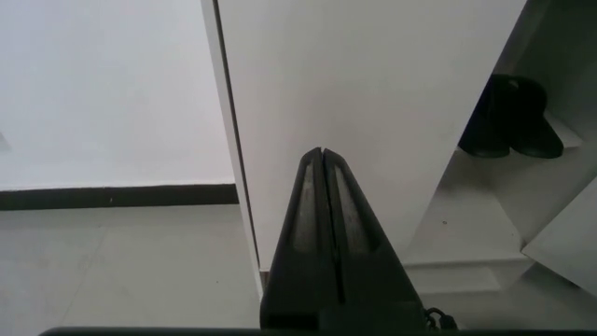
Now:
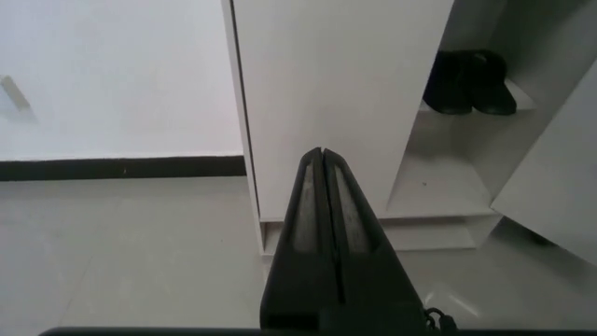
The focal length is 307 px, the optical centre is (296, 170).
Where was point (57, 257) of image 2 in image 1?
[31, 302]
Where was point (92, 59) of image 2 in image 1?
[69, 83]
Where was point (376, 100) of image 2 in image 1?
[398, 149]
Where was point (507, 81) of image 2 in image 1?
[547, 114]
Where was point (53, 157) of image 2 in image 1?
[32, 185]
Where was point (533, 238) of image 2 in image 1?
[566, 280]
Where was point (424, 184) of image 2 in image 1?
[445, 224]
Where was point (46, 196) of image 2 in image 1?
[24, 228]
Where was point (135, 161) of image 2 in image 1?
[122, 189]
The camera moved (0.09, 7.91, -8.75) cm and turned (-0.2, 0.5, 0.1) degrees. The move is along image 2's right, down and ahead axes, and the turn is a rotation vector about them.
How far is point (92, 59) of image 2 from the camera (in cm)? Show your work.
Match in image 1: (69, 83)
Lens distortion: small
Corrected for the turn = (69, 83) rotated by (0.2, -0.5, -0.1) degrees = (64, 82)
Shift in x = 64 − 92 = -28 px
Pixels from centre = 64 − 296 = -232 px
Depth = (focal length × move right − pixels from centre × move ahead) / shift = (307 × 0.09 − (-232) × (-8.75)) / (-28) = (27.63 − 2030) / (-28) = -2002.37 / (-28) = 71.5 cm
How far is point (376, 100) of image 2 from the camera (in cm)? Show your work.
Match in image 1: (398, 149)
Lens distortion: small
Corrected for the turn = (398, 149) rotated by (0.2, -0.5, -0.1) degrees = (395, 148)
Shift in y = 148 − 100 = 48 px
Pixels from centre = 148 − 170 = -22 px
Depth = (focal length × move down − pixels from centre × move ahead) / shift = (307 × 7.91 − (-22) × (-8.75)) / 48 = (2428.37 − 192.5) / 48 = 2235.87 / 48 = 46.6 cm
